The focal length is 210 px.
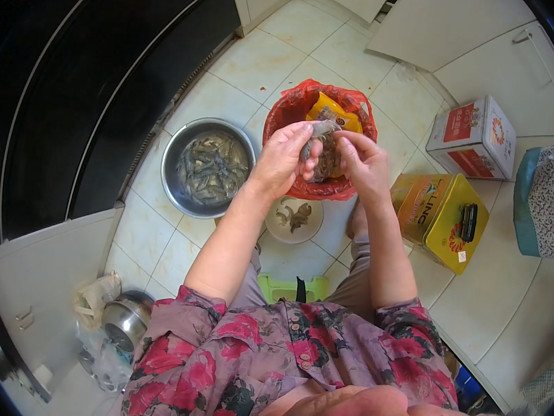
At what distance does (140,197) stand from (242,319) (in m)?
0.776

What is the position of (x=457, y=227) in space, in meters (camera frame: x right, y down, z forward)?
(0.514, 0.048, 0.443)

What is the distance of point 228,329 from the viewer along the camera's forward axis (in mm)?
240

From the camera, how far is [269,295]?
2.355 ft

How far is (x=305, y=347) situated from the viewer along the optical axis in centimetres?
24.8

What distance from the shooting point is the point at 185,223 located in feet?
2.689

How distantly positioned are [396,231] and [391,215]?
2.8cm

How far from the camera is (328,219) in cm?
80.1

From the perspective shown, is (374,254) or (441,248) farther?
(441,248)

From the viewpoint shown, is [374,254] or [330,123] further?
[374,254]

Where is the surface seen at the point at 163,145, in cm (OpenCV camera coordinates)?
(-47.0, -26.3, 76.5)

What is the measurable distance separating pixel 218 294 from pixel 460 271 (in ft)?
2.264

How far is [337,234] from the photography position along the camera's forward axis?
0.805 metres

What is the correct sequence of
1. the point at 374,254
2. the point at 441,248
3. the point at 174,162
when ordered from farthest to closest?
the point at 174,162 → the point at 441,248 → the point at 374,254

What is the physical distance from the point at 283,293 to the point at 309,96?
64.8cm

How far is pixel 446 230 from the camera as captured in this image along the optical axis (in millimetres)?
444

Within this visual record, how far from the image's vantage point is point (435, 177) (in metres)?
0.526

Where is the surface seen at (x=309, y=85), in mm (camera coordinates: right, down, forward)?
(79, -303, 460)

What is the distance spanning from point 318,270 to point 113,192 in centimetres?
90.6

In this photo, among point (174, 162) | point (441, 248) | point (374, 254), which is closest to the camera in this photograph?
point (374, 254)

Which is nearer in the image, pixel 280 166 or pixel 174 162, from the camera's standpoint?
pixel 280 166

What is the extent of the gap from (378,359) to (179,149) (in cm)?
82.3

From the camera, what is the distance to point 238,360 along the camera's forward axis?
0.209 metres
